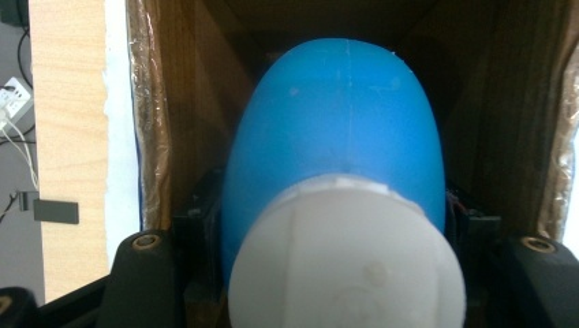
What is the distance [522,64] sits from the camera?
8.1 cm

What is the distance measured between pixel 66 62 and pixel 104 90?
0.044 metres

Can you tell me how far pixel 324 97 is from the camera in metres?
0.067

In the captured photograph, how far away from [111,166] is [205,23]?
7.92 inches

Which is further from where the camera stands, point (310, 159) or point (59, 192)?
point (59, 192)

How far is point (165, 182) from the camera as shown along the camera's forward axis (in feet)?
0.259

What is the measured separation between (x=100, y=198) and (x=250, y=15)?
24.1cm

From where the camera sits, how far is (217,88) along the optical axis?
0.117 m

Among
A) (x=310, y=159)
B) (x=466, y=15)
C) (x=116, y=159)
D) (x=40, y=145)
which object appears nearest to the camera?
(x=310, y=159)

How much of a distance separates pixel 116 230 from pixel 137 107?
22.9 cm

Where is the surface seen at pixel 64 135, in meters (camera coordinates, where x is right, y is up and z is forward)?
(-0.206, 0.026, 0.269)

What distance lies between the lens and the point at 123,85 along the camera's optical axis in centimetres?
24.3

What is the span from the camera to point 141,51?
0.233ft

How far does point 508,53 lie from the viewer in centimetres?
8.6

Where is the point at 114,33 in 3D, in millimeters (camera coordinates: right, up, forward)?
(-143, 107, 240)

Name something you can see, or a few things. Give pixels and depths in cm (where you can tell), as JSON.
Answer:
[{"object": "white cap", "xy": [344, 257]}, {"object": "cardboard box", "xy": [519, 103], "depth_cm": 8.2}]

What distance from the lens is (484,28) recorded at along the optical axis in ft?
0.322

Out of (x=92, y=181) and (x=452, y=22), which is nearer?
(x=452, y=22)
